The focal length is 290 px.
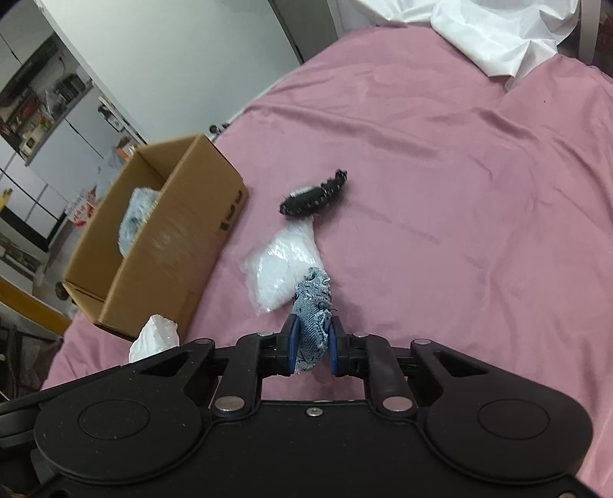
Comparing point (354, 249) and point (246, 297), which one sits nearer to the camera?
point (354, 249)

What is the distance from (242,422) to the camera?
0.051 metres

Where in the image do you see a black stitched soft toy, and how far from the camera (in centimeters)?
[312, 197], 23.3 centimeters

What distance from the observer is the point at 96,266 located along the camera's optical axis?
278 mm

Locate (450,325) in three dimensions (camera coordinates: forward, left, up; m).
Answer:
(0.157, -0.083, -0.044)

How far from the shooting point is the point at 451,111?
0.824ft

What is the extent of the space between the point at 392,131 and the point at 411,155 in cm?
4.0

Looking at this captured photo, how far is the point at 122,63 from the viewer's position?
2.575 feet

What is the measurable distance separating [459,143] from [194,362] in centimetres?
26.4

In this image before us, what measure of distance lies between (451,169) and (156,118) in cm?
128.5

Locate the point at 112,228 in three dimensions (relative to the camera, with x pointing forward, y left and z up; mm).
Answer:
(294, 255, 30)

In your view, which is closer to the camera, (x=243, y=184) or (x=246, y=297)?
(x=246, y=297)

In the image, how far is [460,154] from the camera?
21.9cm

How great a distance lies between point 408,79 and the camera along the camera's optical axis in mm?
312

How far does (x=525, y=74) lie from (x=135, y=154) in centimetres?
51.1

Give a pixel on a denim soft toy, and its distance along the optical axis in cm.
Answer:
(312, 318), 13.1 cm

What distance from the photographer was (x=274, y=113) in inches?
14.79

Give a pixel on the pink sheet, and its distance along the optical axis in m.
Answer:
(460, 230), 0.187 m

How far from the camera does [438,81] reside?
28.8cm

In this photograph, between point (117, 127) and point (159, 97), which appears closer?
point (159, 97)
